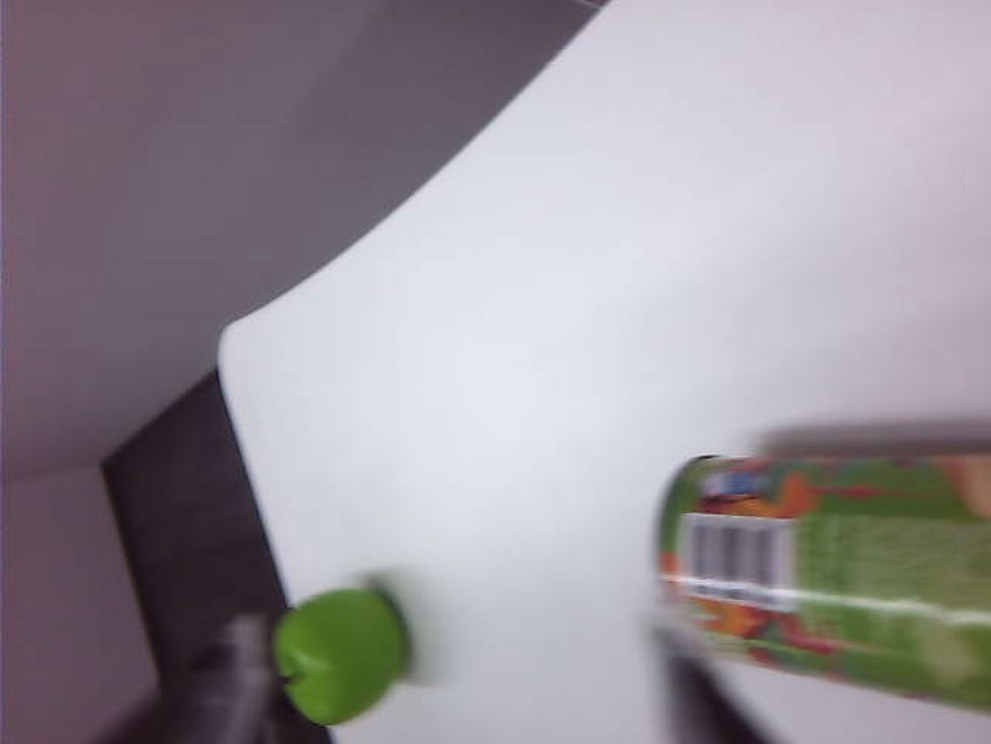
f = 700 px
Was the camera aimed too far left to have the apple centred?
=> no
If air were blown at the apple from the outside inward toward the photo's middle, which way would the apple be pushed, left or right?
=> right
